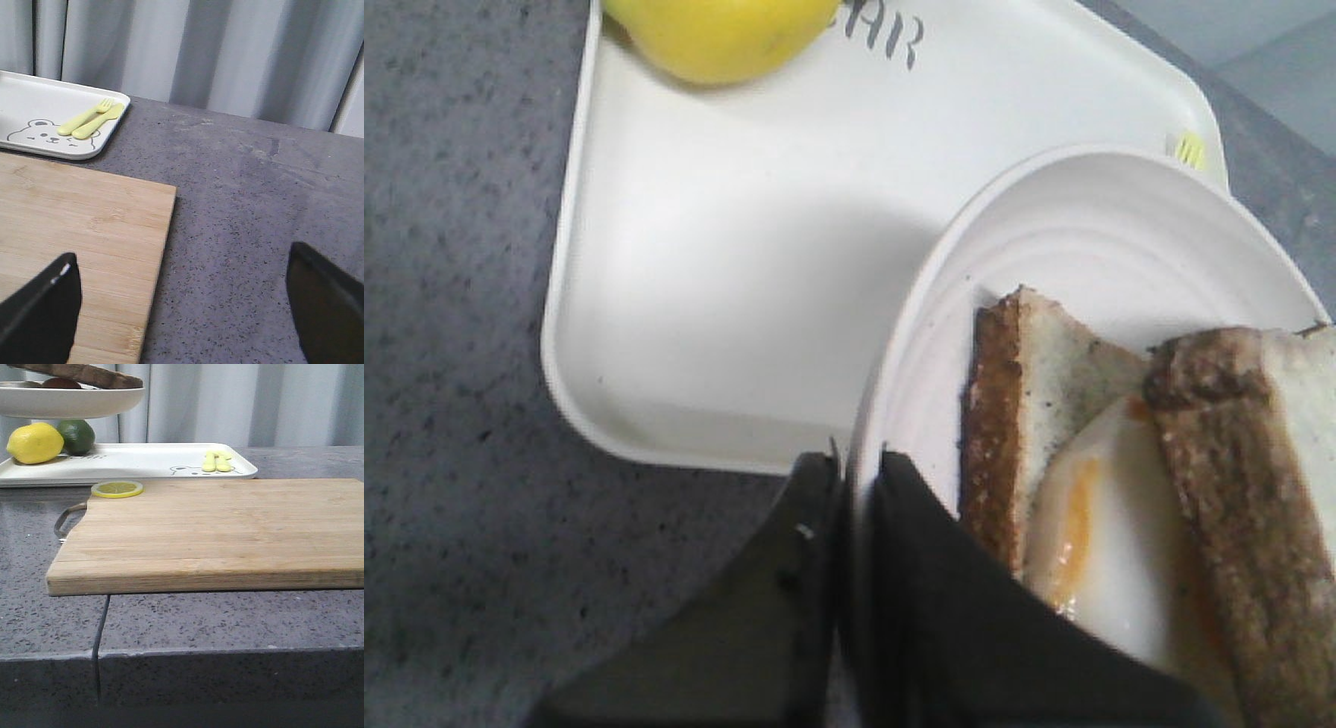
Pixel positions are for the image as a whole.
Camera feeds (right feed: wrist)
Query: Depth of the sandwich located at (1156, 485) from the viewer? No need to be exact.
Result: The sandwich located at (1156, 485) sits about 18 centimetres away.
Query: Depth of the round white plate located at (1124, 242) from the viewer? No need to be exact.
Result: The round white plate located at (1124, 242) sits about 20 centimetres away.
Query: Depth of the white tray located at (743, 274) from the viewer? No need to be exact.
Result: The white tray located at (743, 274) sits about 25 centimetres away.
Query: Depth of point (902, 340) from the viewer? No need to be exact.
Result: Point (902, 340) sits about 13 centimetres away.
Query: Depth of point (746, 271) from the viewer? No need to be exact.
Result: Point (746, 271) sits about 25 centimetres away.
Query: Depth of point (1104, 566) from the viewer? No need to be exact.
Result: Point (1104, 566) sits about 17 centimetres away.
